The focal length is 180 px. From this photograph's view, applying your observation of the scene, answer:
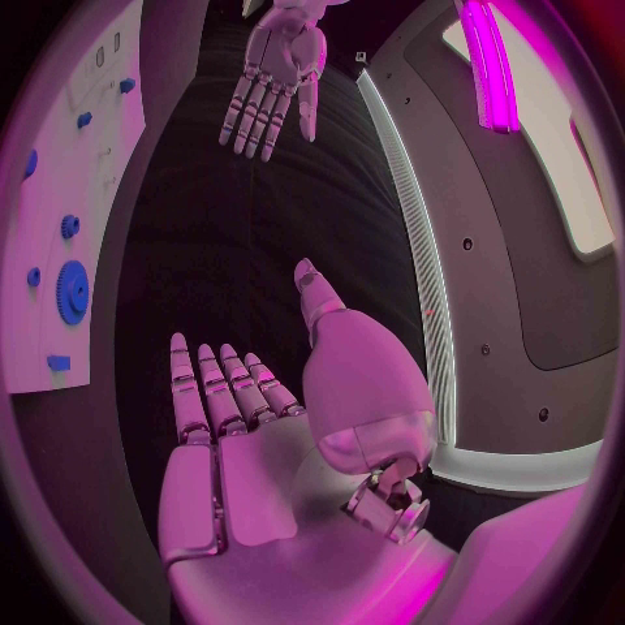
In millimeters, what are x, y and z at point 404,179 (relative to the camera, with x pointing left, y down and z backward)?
(-849, -938, -1237)

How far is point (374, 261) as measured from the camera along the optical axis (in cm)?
85.3

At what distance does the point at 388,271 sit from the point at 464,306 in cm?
63.4

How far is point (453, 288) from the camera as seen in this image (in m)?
0.974

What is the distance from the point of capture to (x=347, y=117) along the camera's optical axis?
1.215 metres

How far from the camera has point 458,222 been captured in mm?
918

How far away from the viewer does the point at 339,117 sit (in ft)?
3.757

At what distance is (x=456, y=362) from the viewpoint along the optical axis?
939mm

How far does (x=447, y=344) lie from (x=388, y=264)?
62.9 centimetres

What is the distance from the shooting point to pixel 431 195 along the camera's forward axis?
108.0 cm

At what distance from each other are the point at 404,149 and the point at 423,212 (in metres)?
0.600

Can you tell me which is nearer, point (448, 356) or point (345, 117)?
point (448, 356)

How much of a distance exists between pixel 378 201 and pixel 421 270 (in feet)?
1.534

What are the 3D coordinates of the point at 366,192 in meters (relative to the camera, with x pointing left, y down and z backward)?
(-0.374, -0.611, -0.978)

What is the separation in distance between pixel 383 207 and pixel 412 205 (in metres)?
0.361

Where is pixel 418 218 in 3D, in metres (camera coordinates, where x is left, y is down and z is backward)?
(-0.851, -0.579, -1.115)

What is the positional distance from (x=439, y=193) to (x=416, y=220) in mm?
297

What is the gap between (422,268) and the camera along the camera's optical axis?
1026mm

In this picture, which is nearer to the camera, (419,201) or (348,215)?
(348,215)

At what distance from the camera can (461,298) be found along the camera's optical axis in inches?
36.40
